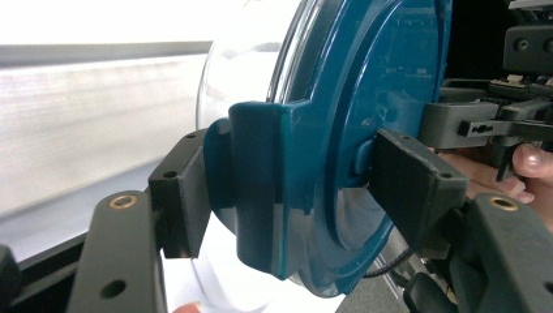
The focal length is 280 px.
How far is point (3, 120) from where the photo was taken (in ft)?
0.834

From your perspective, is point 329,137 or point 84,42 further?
point 84,42

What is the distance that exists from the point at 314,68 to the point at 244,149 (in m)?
0.031

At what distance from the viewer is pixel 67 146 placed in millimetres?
277

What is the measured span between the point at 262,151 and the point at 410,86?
0.093 m

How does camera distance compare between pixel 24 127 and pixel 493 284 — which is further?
pixel 24 127

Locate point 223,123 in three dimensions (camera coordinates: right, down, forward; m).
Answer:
(-0.018, -0.011, 0.094)

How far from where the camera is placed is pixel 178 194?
0.245ft

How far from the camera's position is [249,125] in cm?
8.0

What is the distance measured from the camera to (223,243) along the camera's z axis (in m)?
0.279

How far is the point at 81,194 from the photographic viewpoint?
28.0 centimetres

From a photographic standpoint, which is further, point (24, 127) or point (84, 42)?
point (84, 42)

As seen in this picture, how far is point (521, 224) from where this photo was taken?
6.2cm

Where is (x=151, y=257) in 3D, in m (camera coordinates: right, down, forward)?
(-0.025, 0.020, 0.056)

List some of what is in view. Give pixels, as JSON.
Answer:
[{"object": "clear bowl", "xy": [240, 59]}]

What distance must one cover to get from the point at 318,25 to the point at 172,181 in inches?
2.39

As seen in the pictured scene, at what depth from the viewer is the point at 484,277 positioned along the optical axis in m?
0.063

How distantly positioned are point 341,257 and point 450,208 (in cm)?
6.0
